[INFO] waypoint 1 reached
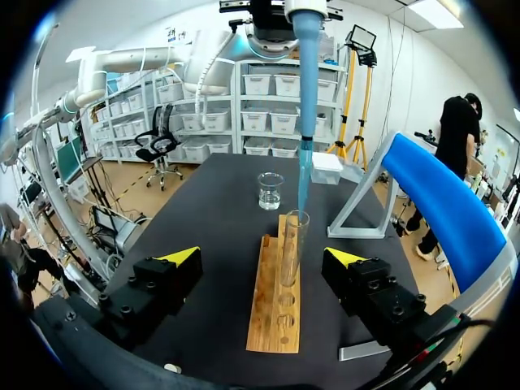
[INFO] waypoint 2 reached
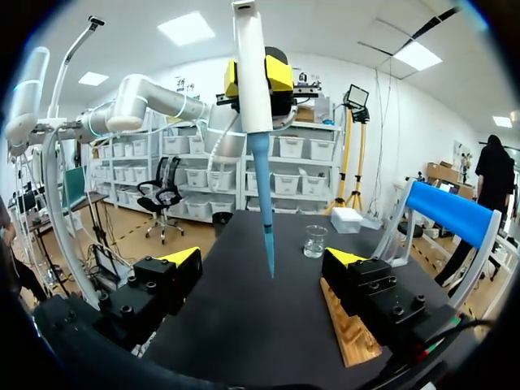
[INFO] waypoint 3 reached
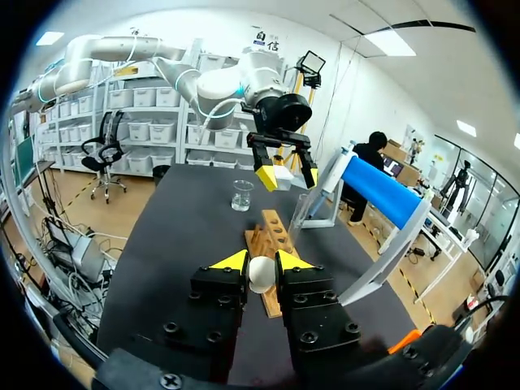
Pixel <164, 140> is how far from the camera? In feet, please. About 5.5 feet.
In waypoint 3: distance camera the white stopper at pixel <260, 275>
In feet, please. About 0.3 feet.
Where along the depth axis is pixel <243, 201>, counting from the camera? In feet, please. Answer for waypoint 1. About 1.6 feet.
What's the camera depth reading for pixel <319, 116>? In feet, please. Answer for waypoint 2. About 7.2 feet.
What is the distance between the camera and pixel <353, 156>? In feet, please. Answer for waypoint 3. About 1.3 feet.
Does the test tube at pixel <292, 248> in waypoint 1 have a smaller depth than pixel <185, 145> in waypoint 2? Yes.
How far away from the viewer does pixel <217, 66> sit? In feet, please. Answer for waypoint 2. About 7.1 feet.
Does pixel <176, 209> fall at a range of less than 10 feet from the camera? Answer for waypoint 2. Yes.
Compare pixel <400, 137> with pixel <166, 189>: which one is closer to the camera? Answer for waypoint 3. Pixel <166, 189>.
